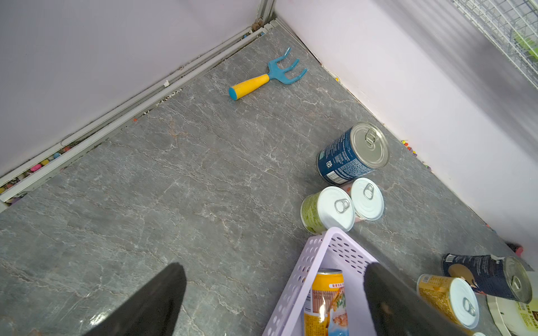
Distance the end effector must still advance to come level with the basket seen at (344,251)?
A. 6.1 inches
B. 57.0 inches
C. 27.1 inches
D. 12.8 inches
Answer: A
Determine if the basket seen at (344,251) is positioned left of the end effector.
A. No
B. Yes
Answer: A
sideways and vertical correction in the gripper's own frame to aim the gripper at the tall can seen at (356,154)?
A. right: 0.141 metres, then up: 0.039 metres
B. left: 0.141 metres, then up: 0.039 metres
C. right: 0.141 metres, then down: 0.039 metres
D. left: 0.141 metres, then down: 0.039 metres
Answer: C
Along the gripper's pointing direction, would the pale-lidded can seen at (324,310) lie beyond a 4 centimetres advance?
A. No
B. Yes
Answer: B
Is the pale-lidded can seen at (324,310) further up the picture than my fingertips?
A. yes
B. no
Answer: B
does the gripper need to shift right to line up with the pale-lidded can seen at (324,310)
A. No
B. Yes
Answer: B
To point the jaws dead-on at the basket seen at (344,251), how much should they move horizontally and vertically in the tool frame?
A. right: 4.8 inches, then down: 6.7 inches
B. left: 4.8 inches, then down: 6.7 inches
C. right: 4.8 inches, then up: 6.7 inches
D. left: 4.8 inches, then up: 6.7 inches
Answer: A
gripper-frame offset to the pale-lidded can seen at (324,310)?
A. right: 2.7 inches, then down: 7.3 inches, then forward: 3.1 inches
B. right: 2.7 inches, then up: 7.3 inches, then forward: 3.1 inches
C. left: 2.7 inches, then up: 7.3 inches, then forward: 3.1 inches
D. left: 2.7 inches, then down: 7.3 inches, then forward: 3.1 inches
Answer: A
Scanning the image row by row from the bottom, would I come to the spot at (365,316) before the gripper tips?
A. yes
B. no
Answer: A
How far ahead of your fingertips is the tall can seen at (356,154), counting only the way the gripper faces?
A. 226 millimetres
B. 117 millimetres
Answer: A
